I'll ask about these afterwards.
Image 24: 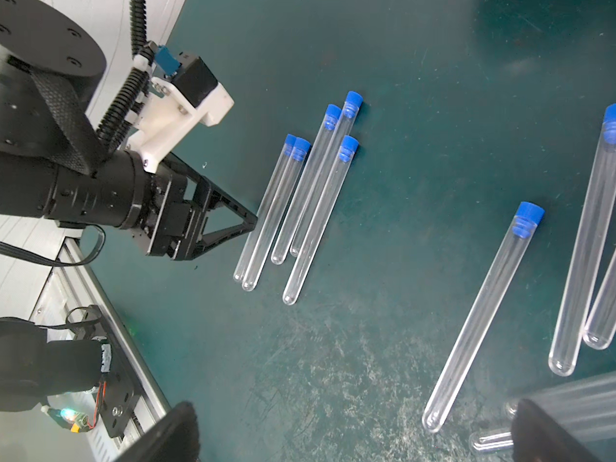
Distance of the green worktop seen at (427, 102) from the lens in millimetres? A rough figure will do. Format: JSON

{"value_mm": 286}

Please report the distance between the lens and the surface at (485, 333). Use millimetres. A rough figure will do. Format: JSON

{"value_mm": 215}

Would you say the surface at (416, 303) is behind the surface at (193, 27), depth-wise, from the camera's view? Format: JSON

{"value": false}

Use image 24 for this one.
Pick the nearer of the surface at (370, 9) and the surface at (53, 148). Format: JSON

{"value": "surface at (53, 148)"}

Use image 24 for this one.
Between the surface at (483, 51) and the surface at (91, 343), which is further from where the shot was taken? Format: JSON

{"value": "surface at (91, 343)"}

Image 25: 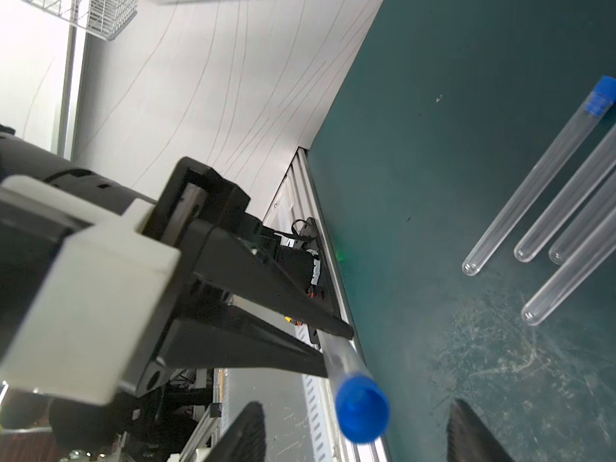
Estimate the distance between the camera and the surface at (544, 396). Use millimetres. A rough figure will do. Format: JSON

{"value_mm": 197}

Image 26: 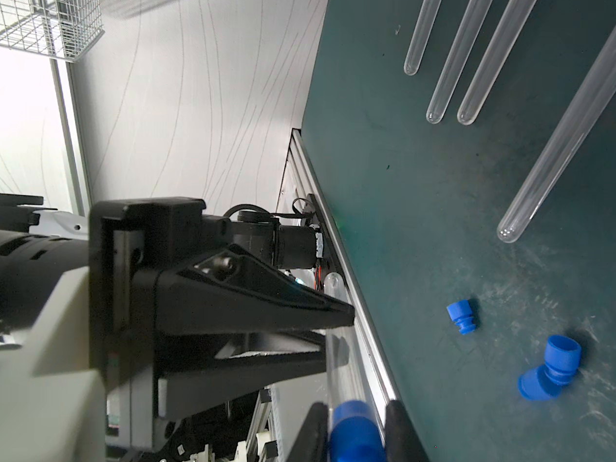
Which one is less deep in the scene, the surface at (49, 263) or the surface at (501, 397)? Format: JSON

{"value": "surface at (49, 263)"}

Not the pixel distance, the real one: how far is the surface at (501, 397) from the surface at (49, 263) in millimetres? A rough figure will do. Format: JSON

{"value_mm": 252}

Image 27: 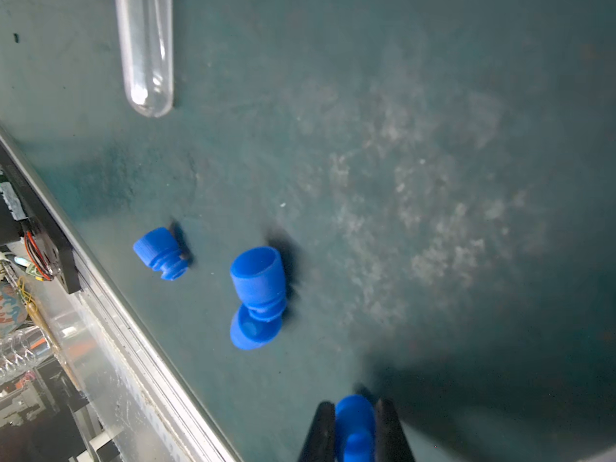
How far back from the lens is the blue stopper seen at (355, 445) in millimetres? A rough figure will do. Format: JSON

{"value_mm": 82}

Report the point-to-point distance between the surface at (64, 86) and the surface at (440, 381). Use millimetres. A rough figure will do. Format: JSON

{"value_mm": 231}

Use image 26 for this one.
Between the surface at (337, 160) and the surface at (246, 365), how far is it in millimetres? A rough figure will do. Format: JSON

{"value_mm": 376}

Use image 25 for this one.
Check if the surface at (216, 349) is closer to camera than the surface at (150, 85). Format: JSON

{"value": true}

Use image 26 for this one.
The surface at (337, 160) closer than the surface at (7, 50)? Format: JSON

{"value": true}

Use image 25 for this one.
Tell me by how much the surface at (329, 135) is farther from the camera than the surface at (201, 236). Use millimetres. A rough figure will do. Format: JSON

{"value_mm": 451}

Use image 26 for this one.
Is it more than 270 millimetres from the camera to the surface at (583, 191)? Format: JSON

{"value": false}

